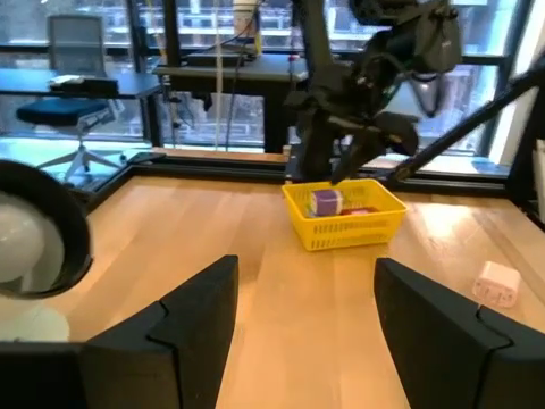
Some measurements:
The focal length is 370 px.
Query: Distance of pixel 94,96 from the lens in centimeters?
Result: 184.3 centimeters
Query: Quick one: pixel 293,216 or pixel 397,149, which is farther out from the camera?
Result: pixel 293,216
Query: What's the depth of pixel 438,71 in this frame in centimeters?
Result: 40.2 centimeters
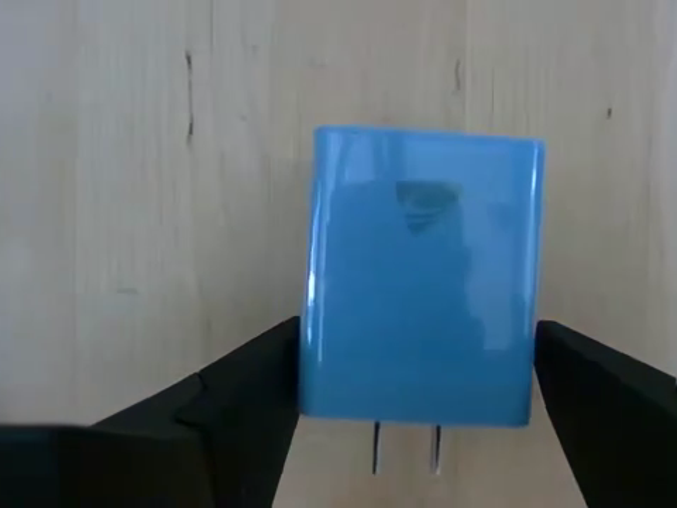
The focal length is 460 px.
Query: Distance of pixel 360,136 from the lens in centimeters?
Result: 8.2 centimeters
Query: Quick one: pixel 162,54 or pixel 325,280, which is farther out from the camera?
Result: pixel 162,54
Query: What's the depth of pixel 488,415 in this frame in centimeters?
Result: 8.0 centimeters
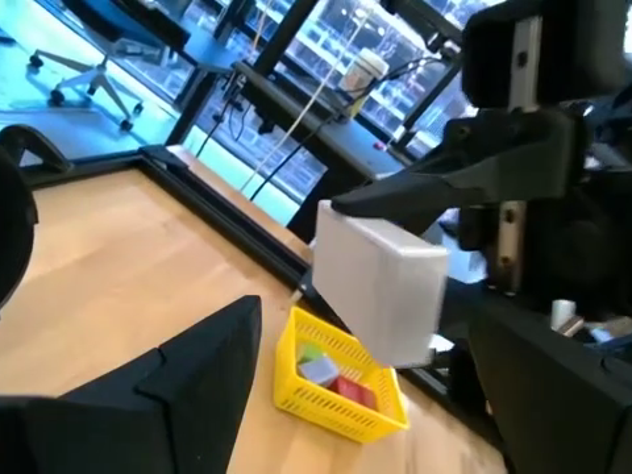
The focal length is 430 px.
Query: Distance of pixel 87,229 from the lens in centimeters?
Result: 47.6 centimeters
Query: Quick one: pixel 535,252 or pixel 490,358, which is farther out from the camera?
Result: pixel 535,252
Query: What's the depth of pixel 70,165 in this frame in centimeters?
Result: 50.5 centimeters
